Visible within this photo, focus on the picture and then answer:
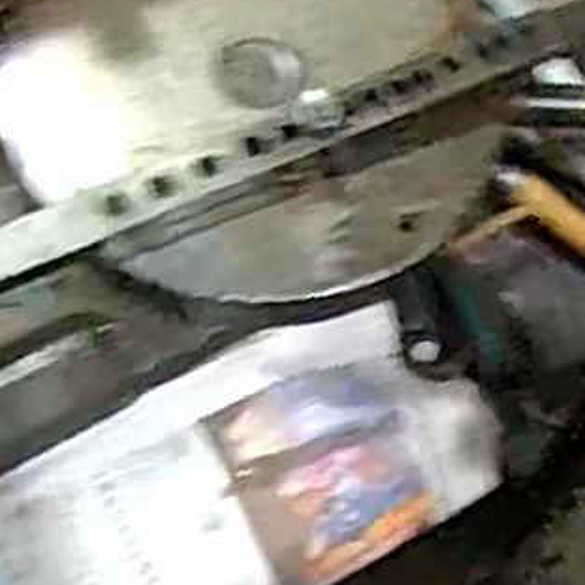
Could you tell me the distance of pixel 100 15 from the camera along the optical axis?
1.619ft

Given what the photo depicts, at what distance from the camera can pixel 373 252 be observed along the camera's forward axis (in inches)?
18.05

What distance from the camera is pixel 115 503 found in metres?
0.515

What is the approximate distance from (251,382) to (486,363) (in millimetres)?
134

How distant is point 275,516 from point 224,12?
0.689 feet

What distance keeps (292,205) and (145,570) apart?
6.89 inches

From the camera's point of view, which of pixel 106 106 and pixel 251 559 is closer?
pixel 106 106

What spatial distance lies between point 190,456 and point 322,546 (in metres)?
0.071

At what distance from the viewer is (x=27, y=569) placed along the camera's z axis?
0.502m

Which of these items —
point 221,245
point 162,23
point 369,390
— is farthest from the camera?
point 369,390

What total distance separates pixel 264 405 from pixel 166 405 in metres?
0.043

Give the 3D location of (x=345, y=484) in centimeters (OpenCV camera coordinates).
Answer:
(2.3, 8.4, 53.8)

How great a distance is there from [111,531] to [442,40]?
0.240m

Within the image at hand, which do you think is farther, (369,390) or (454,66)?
(369,390)

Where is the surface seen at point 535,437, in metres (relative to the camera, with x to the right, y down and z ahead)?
(0.121, 0.072, 0.608)

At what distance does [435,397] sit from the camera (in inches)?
21.88

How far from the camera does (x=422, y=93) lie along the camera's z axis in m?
0.458

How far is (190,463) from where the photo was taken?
0.524 m

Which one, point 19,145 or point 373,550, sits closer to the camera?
point 19,145

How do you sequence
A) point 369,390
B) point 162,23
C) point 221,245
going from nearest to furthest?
point 221,245, point 162,23, point 369,390

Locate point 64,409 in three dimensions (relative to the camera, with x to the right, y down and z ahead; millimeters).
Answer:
(-84, 43, 460)

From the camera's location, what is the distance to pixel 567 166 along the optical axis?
0.614 metres

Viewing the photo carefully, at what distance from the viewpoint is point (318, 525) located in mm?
535
